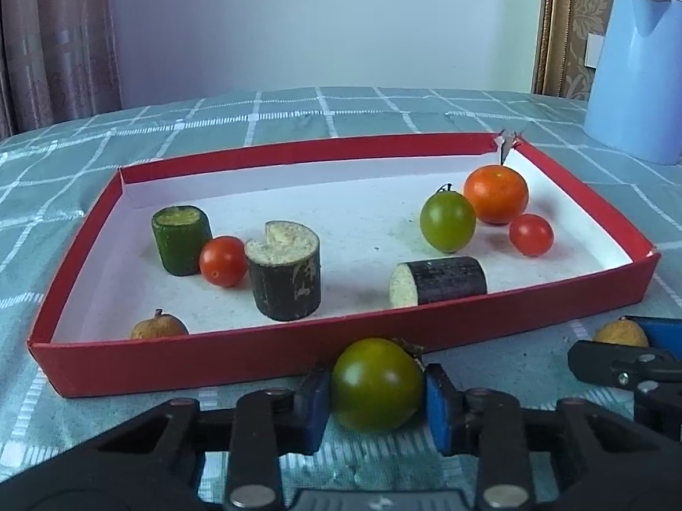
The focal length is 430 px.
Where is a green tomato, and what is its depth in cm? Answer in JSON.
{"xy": [448, 216], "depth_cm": 24.1}
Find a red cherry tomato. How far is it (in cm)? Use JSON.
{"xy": [528, 232], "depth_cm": 24.7}
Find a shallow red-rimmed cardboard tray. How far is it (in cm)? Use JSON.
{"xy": [85, 357], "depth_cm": 13.4}
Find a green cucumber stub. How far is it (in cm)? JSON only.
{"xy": [181, 229], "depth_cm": 21.1}
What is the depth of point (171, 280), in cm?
21.9
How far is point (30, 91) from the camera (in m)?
0.698
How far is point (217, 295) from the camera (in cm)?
21.1
